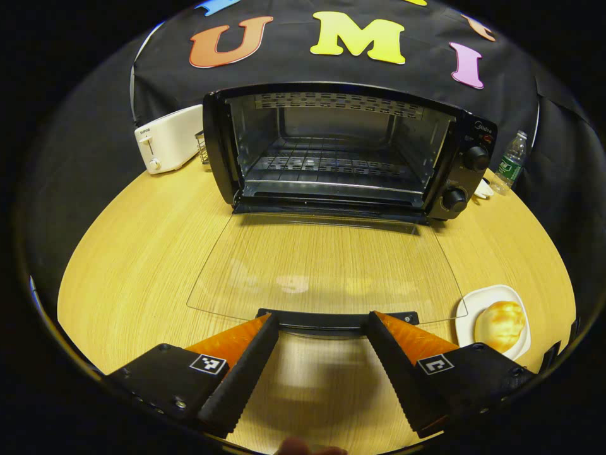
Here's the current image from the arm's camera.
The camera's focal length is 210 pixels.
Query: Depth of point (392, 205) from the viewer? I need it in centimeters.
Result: That's 22 centimeters.
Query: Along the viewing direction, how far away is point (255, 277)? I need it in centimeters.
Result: It's 19 centimeters away.
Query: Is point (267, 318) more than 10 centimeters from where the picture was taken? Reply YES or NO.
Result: YES
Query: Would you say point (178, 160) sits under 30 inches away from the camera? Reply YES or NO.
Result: YES
